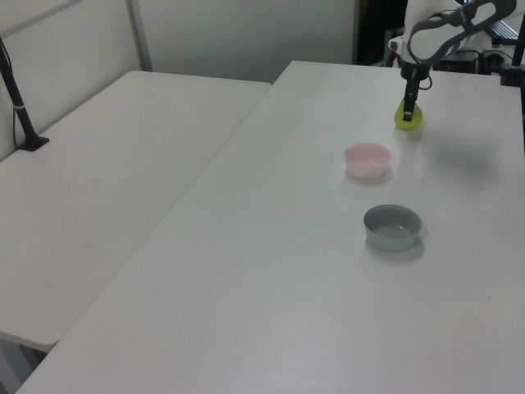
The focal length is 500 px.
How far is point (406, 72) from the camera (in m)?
1.322
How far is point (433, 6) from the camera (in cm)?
118.7
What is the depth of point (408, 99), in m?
1.334
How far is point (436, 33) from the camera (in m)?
1.104
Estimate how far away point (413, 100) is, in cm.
133.1
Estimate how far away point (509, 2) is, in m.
0.985
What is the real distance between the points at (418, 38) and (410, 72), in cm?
18.7
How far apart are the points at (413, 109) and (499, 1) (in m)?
0.396
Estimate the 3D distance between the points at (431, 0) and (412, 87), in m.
0.234
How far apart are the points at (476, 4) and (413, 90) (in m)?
0.337
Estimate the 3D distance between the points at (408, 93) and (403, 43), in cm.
13.2
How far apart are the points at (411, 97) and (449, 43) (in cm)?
23.8
